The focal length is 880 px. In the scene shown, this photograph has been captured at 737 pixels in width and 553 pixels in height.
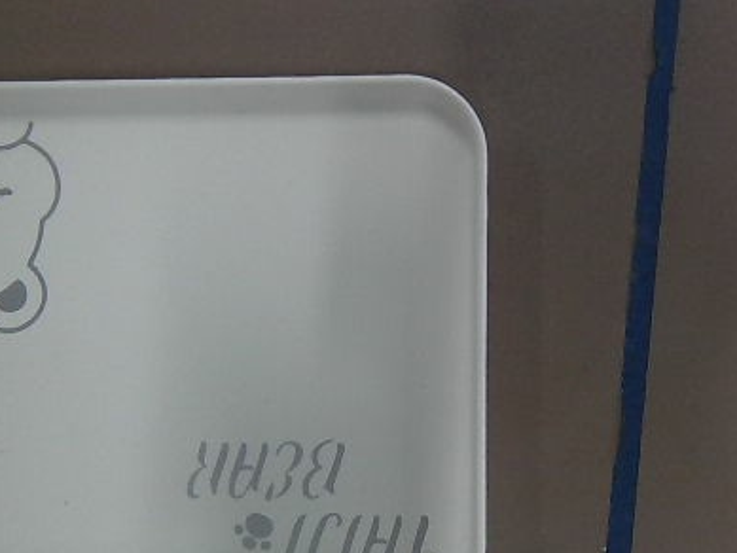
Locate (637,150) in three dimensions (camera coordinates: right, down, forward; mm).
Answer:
(111, -52, 357)

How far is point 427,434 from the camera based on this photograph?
356 mm

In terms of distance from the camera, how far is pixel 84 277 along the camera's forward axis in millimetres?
384

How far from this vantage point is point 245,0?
0.387 m

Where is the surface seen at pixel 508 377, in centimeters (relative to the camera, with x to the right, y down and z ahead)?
(5.7, 4.2, 35.5)

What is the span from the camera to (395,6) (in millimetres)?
378

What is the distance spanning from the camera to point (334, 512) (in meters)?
0.359

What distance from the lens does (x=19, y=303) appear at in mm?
387

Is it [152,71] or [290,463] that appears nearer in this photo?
[290,463]

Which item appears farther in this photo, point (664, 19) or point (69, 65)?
point (69, 65)

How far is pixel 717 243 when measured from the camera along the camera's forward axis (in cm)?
34.8

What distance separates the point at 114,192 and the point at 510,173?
0.168 metres

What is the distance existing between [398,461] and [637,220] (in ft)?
0.457

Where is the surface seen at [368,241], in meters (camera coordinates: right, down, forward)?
(0.000, -0.014, 0.368)

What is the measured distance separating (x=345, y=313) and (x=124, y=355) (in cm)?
9.6

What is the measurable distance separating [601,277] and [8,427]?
0.257 meters

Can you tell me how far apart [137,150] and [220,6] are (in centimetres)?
7.1

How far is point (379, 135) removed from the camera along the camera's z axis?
1.217ft

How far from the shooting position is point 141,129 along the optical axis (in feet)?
1.268

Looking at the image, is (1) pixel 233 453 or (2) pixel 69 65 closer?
(1) pixel 233 453

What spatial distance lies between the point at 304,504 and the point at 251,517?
23mm
